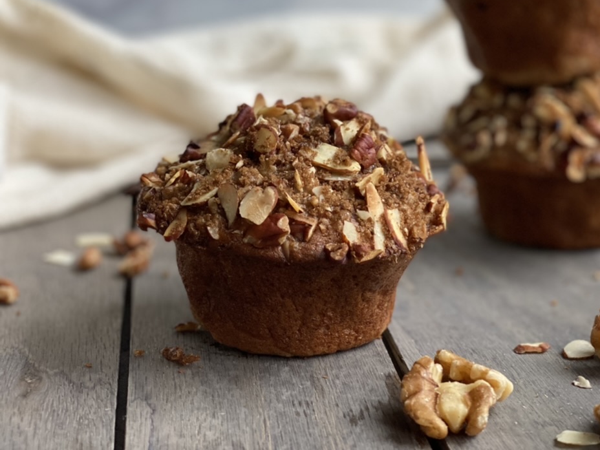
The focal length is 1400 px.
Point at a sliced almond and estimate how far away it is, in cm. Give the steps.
Location: (334, 160)
Endpoints: (313, 151), (361, 169)
Apparent span = √((361 − 313)² + (169 − 151)²) = 51 px
Physical span ≈ 1.3 cm
Distance from the camera = focal length × physical span ÷ apparent span = 1400 × 1.3 ÷ 51 = 35.7 cm
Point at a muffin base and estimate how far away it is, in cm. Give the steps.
Location: (288, 300)
Endpoints: (187, 293), (392, 308)
Apparent span = √((392 − 187)² + (308 − 293)²) = 206 px
Physical span ≈ 5.4 cm
Distance from the camera = focal length × physical span ÷ apparent span = 1400 × 5.4 ÷ 206 = 36.7 cm
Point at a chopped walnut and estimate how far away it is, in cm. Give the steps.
Location: (451, 394)
Endpoints: (399, 396), (511, 392)
Apparent span = √((511 − 399)² + (396 − 392)²) = 112 px
Physical span ≈ 2.7 cm
Distance from the camera = focal length × physical span ÷ apparent span = 1400 × 2.7 ÷ 112 = 33.8 cm
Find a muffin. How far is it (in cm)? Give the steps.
Location: (294, 225)
Endpoints: (142, 227), (445, 213)
Apparent span = √((445 − 142)² + (227 − 213)²) = 303 px
Physical span ≈ 7.9 cm
Distance from the camera = focal length × physical span ÷ apparent span = 1400 × 7.9 ÷ 303 = 36.5 cm
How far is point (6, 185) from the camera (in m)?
0.501
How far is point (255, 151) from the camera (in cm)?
36.7
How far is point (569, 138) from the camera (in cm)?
44.1
